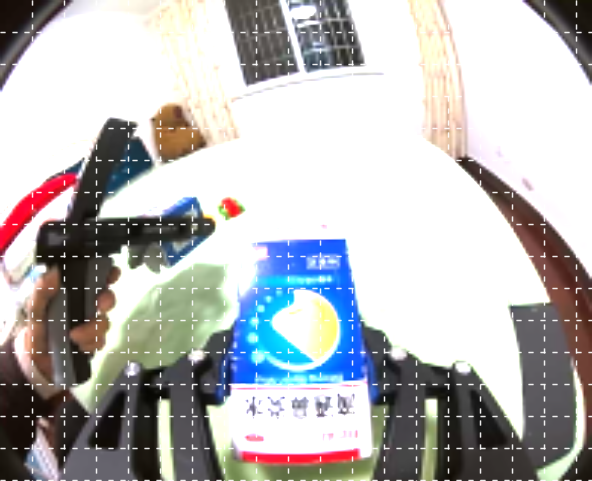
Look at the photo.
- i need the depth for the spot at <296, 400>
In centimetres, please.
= 6.8
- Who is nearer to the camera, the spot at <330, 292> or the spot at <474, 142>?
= spot at <330, 292>
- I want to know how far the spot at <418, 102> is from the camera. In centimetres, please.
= 151.8
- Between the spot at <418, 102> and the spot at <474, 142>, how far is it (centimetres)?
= 62.7
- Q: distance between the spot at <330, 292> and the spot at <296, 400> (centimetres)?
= 4.6
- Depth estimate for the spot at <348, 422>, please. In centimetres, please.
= 6.2
